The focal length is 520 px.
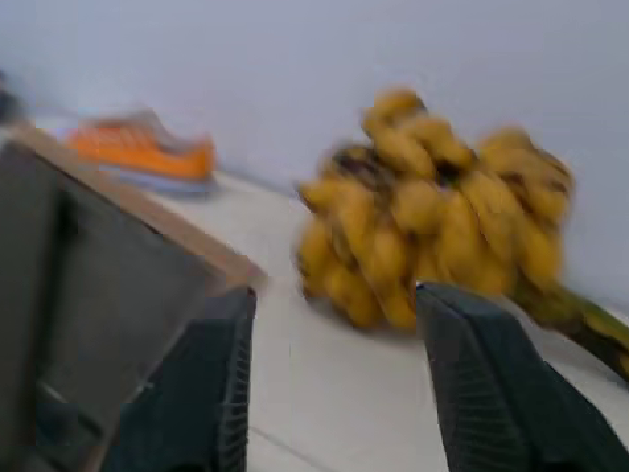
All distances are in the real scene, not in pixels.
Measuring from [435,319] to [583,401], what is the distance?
29mm

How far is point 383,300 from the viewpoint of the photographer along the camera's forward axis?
43.3 cm

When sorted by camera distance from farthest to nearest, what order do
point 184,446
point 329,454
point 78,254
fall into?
point 329,454 → point 78,254 → point 184,446

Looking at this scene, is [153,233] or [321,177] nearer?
[153,233]

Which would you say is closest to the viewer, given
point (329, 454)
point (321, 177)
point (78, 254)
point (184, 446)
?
point (184, 446)

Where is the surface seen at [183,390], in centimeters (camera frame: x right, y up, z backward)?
(-1.7, -2.0, -6.5)

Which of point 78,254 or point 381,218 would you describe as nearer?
point 78,254

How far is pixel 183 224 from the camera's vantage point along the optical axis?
19.9 centimetres

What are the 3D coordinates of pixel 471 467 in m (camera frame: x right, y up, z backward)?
(0.022, -0.033, -0.074)

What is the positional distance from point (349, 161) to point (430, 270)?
0.136 meters

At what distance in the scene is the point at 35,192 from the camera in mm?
199

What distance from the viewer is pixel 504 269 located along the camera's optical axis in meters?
0.406

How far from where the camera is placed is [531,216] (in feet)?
1.317

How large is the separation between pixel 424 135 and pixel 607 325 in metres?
0.224

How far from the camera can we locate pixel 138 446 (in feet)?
0.192

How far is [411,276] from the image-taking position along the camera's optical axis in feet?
1.393

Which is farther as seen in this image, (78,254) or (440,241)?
(440,241)

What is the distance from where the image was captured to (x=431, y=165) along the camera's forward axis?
458 mm

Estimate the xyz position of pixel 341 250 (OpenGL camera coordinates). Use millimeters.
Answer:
(21, -12, -422)

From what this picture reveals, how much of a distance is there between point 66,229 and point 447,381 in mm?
163

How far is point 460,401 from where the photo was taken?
0.078 metres

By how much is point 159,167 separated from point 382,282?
0.345 meters

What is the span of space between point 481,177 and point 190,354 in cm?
37.1
